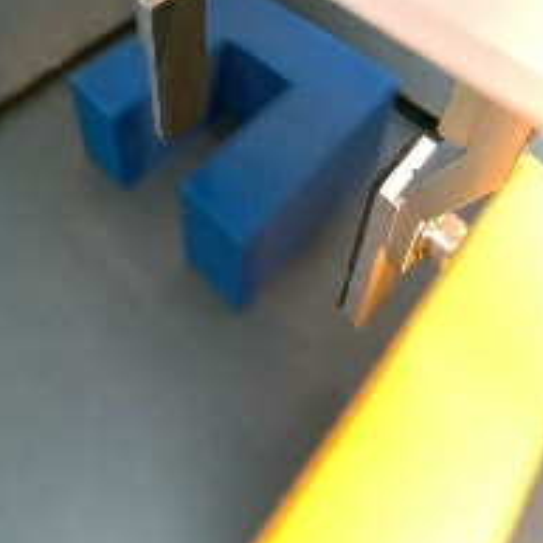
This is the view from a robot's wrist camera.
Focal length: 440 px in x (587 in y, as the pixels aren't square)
<question>How far away from the viewer does point (102,150) sit (inches)? Round it.</question>
<answer>approx. 7 inches</answer>
<question>How far away from the viewer does point (248,296) sit (inches)? Round it.</question>
<answer>approx. 6 inches</answer>
<question>How far away from the viewer does point (187,350) sit (inches)? Round it.</question>
<answer>approx. 6 inches</answer>
<question>How far away from the viewer does point (1,178) sit (inches)? Round it.</question>
<answer>approx. 7 inches</answer>
